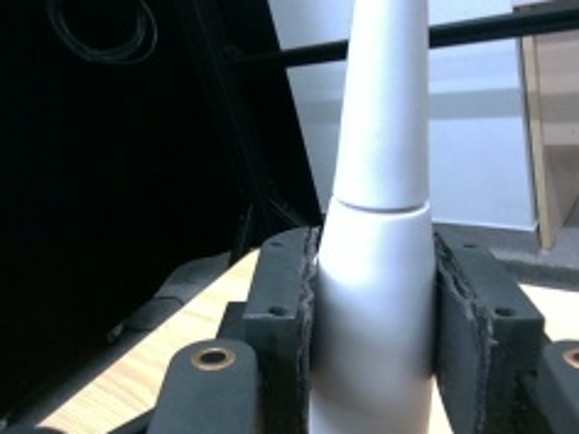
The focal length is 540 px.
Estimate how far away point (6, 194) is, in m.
0.87
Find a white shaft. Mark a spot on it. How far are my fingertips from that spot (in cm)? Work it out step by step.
Where the fingertips would meet: pixel (367, 271), depth ≈ 11.2 cm
White shaft: pixel (374, 293), depth ≈ 8.7 cm
Forward = object depth - fingertip depth = 8.7 - 11.2 = -2.5 cm
Right of the fingertips ≈ -0.1 cm
Down from the fingertips ≈ 0.2 cm
Distance = sqrt(forward^2 + right^2 + down^2) = sqrt((-2.5)^2 + (-0.1)^2 + 0.2^2) = 2.5 cm
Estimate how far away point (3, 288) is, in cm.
87.7
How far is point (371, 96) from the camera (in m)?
0.08
